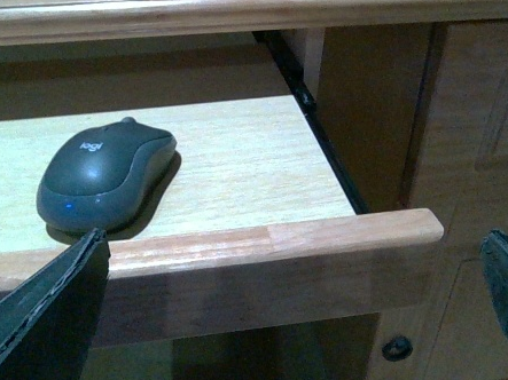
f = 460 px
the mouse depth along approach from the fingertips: 11 centimeters.
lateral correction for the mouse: Left.
